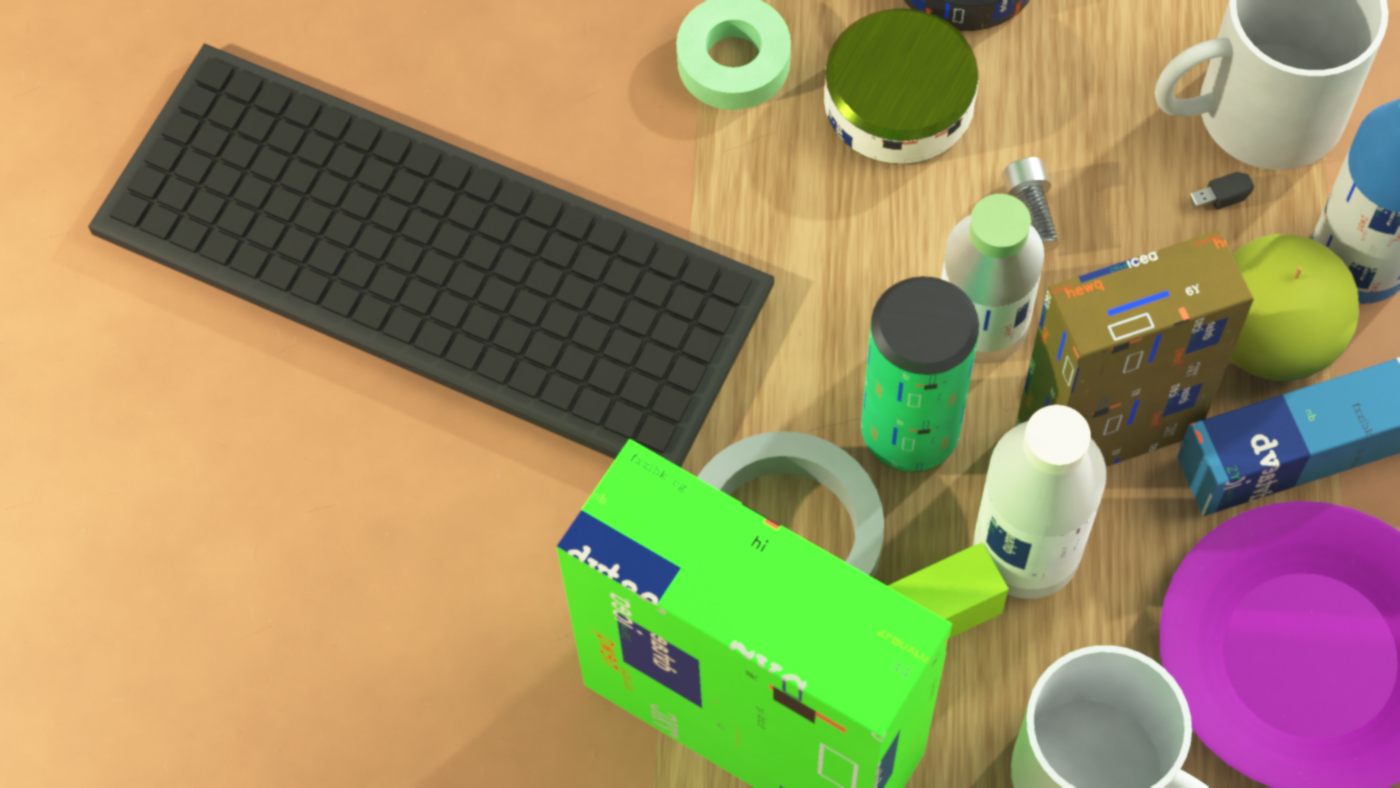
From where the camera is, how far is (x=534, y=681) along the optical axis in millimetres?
1318

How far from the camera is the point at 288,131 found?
4.703ft

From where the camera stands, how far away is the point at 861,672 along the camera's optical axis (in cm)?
110.2

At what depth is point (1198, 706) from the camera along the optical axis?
4.229ft

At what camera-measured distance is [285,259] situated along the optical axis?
4.607 ft

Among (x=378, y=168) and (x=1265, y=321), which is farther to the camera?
(x=378, y=168)

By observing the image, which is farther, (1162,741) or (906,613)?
(1162,741)

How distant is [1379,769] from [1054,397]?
0.806 feet

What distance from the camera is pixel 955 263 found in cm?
131.3

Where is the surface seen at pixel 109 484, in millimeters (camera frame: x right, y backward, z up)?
(-315, -1368, -48)

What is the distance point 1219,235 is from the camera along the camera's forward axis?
122.7 centimetres

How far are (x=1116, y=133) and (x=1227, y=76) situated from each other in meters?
0.080

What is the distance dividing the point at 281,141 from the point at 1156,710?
57.2cm

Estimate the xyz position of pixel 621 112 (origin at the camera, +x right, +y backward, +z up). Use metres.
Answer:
(-0.045, -1.454, 0.160)

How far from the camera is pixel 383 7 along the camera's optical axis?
1.486m

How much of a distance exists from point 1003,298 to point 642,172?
23.8 centimetres

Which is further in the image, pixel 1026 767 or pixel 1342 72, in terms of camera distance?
pixel 1342 72

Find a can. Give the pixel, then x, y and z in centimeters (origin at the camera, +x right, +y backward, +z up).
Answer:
[918,372], at (10.6, -124.1, 1.0)
